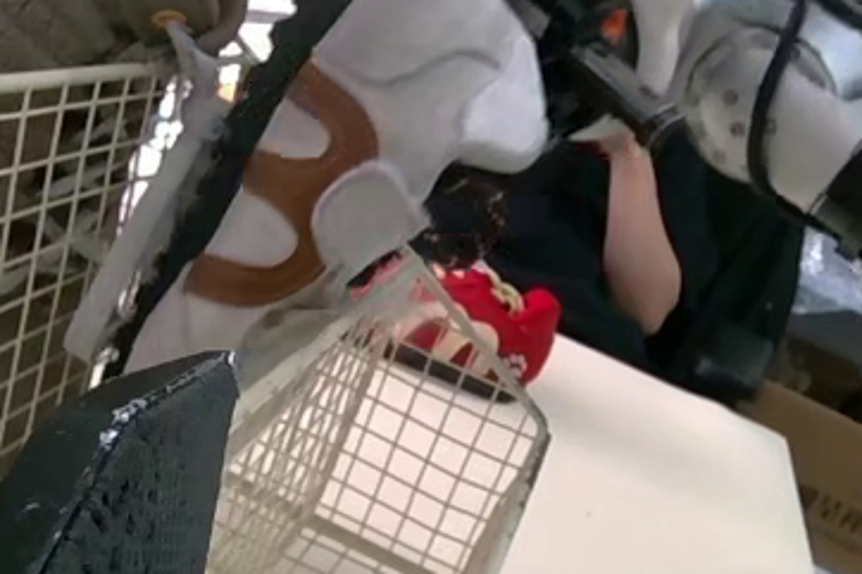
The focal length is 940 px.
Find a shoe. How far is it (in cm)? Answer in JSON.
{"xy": [410, 84], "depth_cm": 20.1}
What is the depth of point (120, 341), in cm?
22.2
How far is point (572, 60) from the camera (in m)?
0.25
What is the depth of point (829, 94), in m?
0.30
